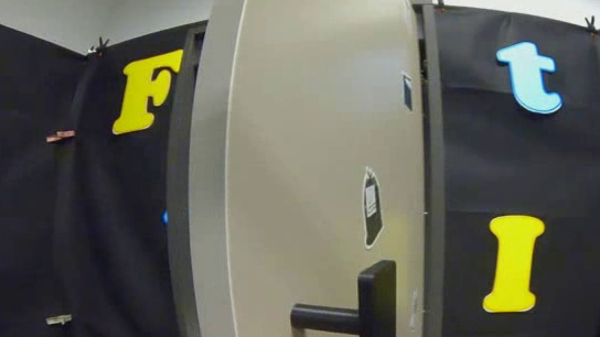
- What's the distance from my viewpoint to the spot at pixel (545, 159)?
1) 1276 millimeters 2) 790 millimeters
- 2
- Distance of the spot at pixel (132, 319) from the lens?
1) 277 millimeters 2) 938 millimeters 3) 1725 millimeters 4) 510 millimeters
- 2
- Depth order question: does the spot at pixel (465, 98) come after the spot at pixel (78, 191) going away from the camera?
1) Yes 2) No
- 2
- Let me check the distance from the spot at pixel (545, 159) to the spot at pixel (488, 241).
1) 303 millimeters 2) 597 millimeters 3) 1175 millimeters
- 1
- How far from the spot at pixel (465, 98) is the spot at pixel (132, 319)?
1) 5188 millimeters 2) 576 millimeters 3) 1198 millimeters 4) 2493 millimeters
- 3
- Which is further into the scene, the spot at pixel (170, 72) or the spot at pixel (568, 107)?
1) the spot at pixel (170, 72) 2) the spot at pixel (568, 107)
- 1
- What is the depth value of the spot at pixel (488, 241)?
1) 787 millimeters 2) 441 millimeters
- 1
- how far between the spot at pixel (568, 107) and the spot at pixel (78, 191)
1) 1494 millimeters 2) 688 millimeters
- 1
